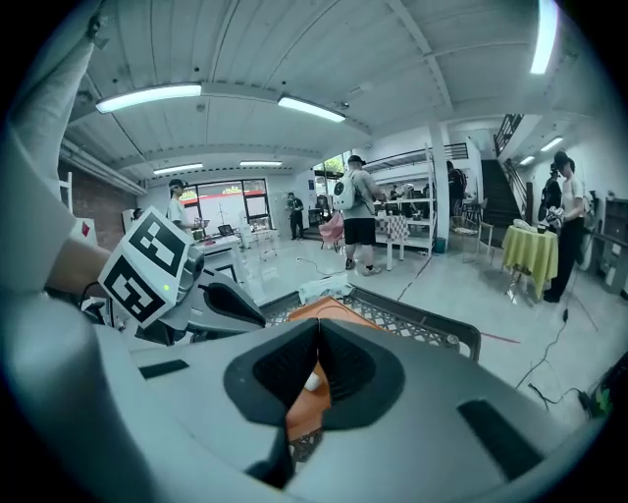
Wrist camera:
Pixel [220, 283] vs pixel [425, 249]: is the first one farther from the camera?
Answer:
no
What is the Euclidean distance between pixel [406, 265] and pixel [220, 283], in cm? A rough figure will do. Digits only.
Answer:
254
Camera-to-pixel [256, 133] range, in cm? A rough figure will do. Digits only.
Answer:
268
